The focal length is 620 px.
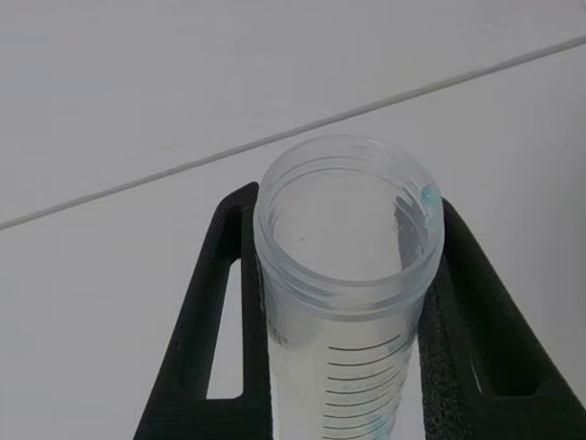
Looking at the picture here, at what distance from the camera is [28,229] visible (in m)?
0.46

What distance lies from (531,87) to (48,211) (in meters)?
0.35

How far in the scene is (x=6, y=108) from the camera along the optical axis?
1.683 feet

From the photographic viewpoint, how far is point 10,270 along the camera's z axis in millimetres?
450

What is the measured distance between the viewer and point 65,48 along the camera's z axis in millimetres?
522

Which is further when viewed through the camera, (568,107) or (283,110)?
(283,110)

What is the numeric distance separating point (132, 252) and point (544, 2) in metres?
0.33

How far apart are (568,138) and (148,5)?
345 millimetres

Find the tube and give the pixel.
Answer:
(348, 313)

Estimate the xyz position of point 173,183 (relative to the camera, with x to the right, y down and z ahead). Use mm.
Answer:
(-86, -26, 445)

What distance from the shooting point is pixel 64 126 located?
0.49 meters

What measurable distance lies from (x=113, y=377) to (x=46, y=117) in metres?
0.23

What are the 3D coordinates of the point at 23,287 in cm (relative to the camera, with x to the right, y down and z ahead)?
(-19.4, 4.9, 44.1)

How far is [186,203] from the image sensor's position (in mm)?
435

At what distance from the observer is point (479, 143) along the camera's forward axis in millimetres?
385

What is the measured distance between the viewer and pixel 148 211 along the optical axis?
1.447ft

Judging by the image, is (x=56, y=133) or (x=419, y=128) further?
(x=56, y=133)

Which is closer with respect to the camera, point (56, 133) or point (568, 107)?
point (568, 107)
